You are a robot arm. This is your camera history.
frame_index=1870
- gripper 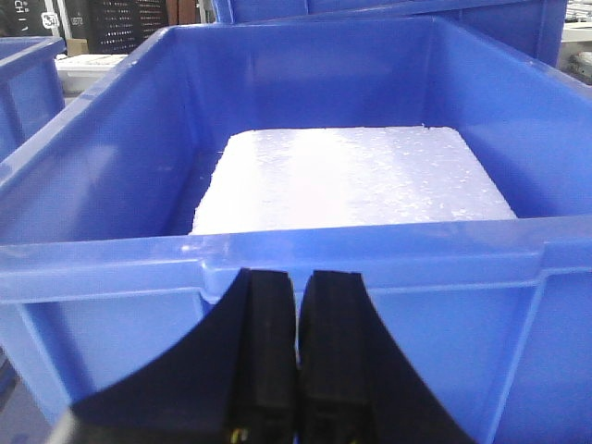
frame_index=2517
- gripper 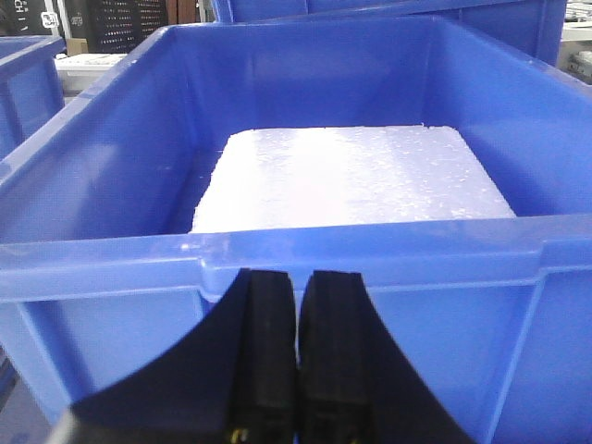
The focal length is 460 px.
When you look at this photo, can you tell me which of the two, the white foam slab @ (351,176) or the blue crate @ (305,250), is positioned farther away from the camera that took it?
the white foam slab
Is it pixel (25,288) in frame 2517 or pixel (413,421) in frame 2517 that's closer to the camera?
pixel (413,421) in frame 2517
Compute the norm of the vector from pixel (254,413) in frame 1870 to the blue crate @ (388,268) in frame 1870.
3.4 inches
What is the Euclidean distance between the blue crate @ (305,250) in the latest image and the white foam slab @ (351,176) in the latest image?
10.1 inches
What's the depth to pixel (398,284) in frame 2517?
6.1 inches
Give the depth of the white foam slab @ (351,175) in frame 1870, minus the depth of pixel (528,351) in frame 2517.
7.8 inches
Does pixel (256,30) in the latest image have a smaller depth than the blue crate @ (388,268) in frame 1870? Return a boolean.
false
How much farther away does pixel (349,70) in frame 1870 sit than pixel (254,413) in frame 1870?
20.0 inches
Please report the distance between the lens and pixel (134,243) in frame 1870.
6.5 inches
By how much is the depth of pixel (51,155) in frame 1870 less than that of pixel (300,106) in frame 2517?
14.0 inches
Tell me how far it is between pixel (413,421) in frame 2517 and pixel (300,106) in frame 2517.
22.0 inches
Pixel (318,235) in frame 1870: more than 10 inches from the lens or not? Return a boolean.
false
